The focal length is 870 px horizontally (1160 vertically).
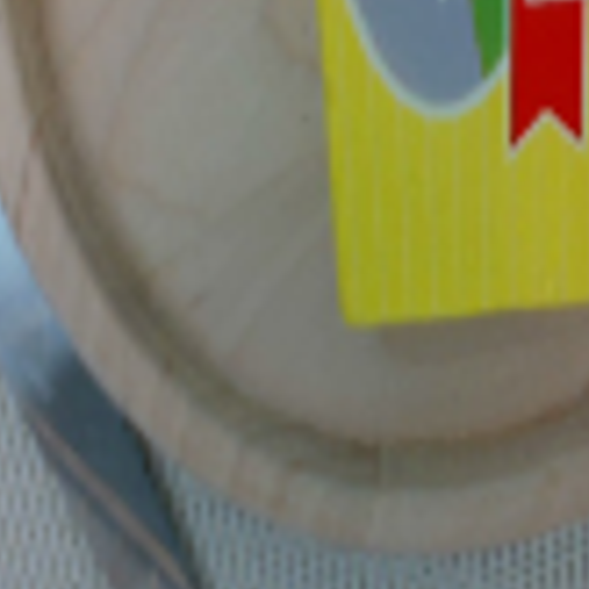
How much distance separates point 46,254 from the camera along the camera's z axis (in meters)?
0.120

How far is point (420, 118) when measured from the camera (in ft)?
0.326

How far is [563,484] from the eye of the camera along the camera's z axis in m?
0.126

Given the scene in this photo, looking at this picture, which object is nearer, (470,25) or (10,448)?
(470,25)

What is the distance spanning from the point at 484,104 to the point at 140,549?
84mm

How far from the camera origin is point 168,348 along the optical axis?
0.128m

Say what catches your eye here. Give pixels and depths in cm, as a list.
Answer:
- plate (161, 190): 12.5 cm
- butter block (477, 61): 9.7 cm

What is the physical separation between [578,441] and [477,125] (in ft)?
0.146

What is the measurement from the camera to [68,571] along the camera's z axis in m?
0.152

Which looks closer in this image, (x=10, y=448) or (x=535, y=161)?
(x=535, y=161)

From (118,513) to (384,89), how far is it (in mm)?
76

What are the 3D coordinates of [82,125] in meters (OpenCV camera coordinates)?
(-0.029, -0.018, 0.122)

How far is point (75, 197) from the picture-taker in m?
0.122

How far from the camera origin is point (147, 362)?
0.411 feet

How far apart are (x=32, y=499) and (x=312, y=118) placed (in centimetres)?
7.0

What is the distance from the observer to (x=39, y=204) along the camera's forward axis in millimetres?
119

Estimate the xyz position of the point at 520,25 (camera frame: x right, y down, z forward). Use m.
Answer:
(0.025, -0.022, 0.095)
